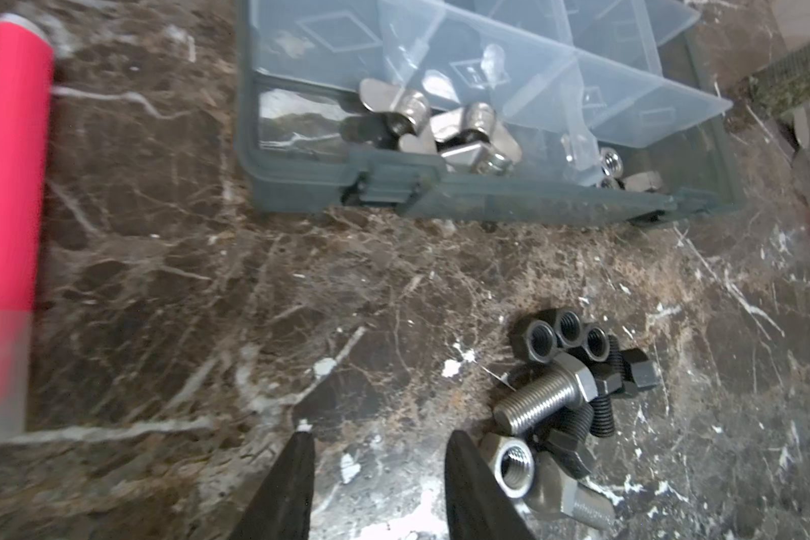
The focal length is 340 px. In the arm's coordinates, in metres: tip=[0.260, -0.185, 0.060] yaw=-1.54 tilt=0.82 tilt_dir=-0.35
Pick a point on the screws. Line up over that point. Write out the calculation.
Screws: pixel (548, 402)
Spot straight below the gripper: (328, 424)
Error right in the image ~ 0.104 m
Error up in the image ~ 0.005 m
Image right, in the arm's axes = (cos(yaw), sin(yaw)) = (cos(-1.54), sin(-1.54)) = (0.031, -1.000)
Image up, in the arm's axes = (-sin(yaw), cos(yaw)) = (1.000, 0.031)
Move = error right * image right + error up * image up = 0.104 * (0.031, -1.000) + 0.005 * (1.000, 0.031) = (0.008, -0.104) m
New position = tip + move = (0.260, -0.185) + (0.008, -0.104) = (0.268, -0.289) m
Length of the move = sqrt(0.008**2 + (-0.104)**2) = 0.104 m
Lined up before moving (within 0.02 m)? 0.104 >= 0.02, so no
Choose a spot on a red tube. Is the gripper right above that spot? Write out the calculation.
Red tube: pixel (2, 208)
Spot straight below the gripper: (328, 424)
Error right in the image ~ -0.111 m
Error up in the image ~ 0.068 m
Image right, in the arm's axes = (cos(yaw), sin(yaw)) = (cos(-1.54), sin(-1.54)) = (0.031, -1.000)
Image up, in the arm's axes = (-sin(yaw), cos(yaw)) = (1.000, 0.031)
Move = error right * image right + error up * image up = -0.111 * (0.031, -1.000) + 0.068 * (1.000, 0.031) = (0.065, 0.113) m
New position = tip + move = (0.260, -0.185) + (0.065, 0.113) = (0.325, -0.072) m
Length of the move = sqrt(0.065**2 + 0.113**2) = 0.130 m
Lined up (within 0.02 m)? 0.130 >= 0.02, so no
